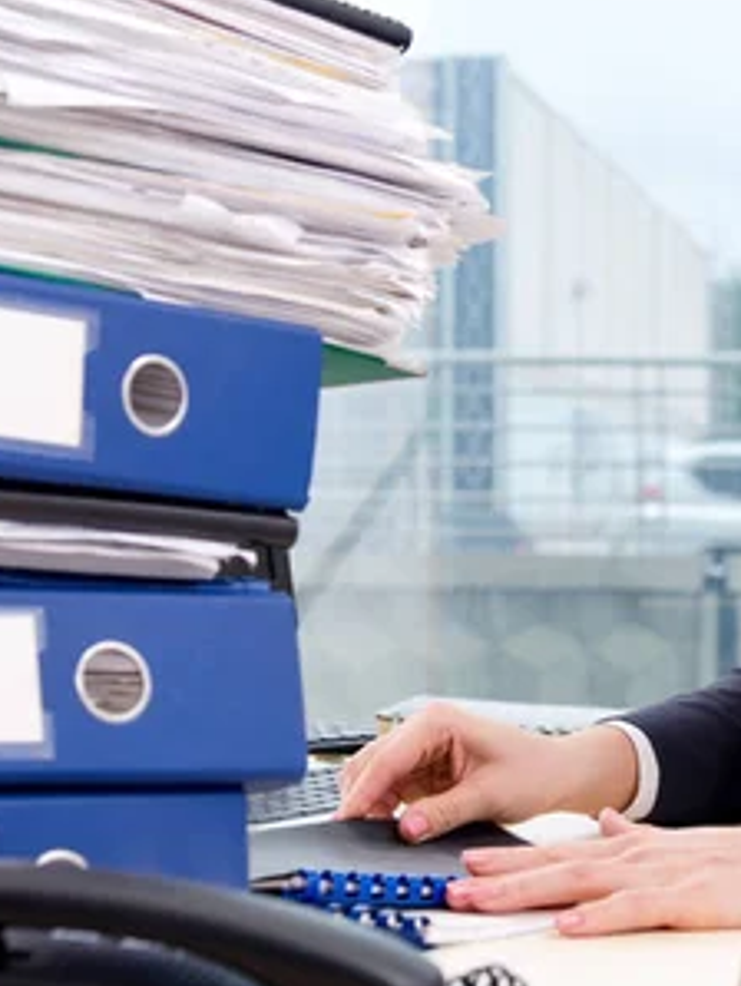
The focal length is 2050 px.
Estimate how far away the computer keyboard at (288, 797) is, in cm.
121.0
